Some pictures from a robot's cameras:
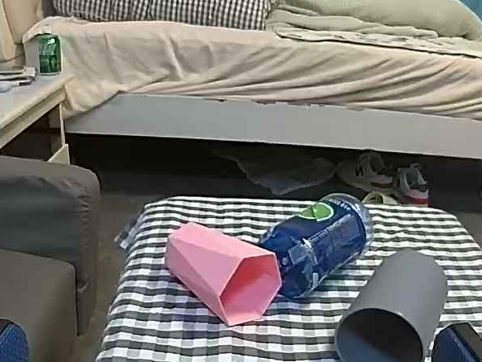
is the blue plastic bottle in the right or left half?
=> right
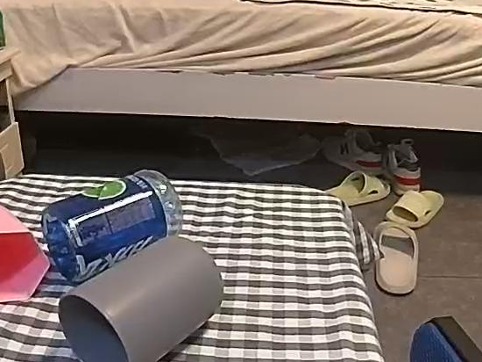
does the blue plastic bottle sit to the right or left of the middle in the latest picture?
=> left
